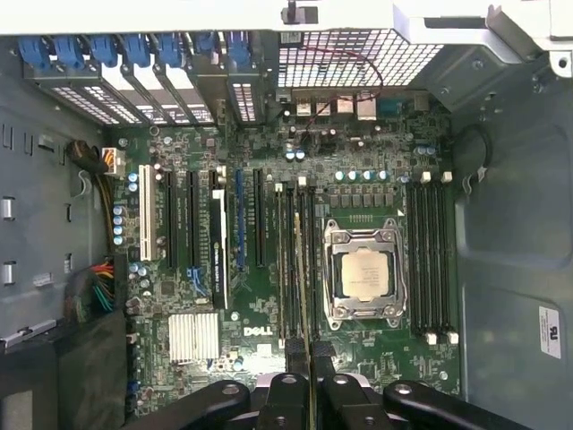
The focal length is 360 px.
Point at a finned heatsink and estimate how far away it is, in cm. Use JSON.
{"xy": [194, 336], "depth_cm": 31.8}
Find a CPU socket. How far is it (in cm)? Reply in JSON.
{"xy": [366, 273], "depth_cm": 32.7}
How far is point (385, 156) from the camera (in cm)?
33.9
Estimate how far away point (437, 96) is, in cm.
29.1
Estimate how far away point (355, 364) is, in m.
0.33
